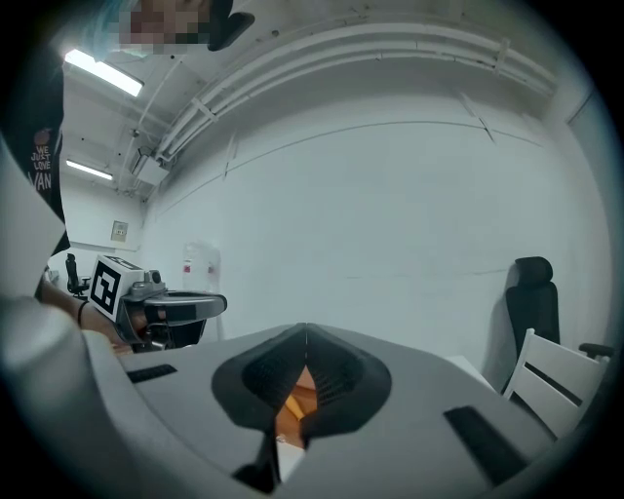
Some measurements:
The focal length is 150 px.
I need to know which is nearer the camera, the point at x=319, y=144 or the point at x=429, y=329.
I'd say the point at x=429, y=329.
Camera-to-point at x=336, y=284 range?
Close to 807 mm.
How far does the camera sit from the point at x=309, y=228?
It's about 906 mm away.
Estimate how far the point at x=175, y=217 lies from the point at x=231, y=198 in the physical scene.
~1301 mm
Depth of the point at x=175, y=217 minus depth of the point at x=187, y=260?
686 mm behind.
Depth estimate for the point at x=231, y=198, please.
It's 1213 mm away.
